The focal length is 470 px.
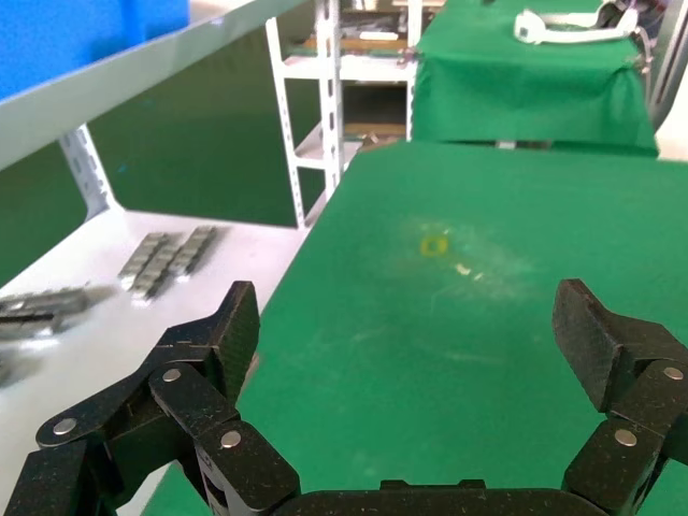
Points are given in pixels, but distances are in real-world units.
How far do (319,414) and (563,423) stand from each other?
0.709 feet

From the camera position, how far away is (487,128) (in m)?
1.43

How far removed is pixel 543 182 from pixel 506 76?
76.5cm

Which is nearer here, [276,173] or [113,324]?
[113,324]

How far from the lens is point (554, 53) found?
132.4cm

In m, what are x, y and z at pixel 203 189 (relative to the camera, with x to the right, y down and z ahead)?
(-0.752, -0.369, 2.579)

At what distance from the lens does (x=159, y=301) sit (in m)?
0.74

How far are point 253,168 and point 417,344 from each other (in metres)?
2.40

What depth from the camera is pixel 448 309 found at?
20.08 inches

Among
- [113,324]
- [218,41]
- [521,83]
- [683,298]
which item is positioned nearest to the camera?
[218,41]

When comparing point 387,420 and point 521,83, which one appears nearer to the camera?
point 387,420

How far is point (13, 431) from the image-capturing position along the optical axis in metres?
0.57

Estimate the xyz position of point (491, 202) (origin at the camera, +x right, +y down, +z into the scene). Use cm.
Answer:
(21.5, -8.0, 66.6)

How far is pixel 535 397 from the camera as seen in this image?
41.8 centimetres

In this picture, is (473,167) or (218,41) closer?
(218,41)

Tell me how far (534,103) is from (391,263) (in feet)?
3.44

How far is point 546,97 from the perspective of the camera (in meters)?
1.34

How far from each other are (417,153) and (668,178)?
1.287 ft

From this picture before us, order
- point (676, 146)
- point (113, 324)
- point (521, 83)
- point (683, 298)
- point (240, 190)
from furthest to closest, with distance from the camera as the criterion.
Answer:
1. point (240, 190)
2. point (676, 146)
3. point (521, 83)
4. point (113, 324)
5. point (683, 298)

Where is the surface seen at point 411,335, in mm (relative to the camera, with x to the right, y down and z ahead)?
(71, 81, 484)

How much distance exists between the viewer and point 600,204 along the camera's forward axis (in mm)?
649

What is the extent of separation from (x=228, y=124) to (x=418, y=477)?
3137mm

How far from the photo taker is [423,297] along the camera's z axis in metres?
0.53
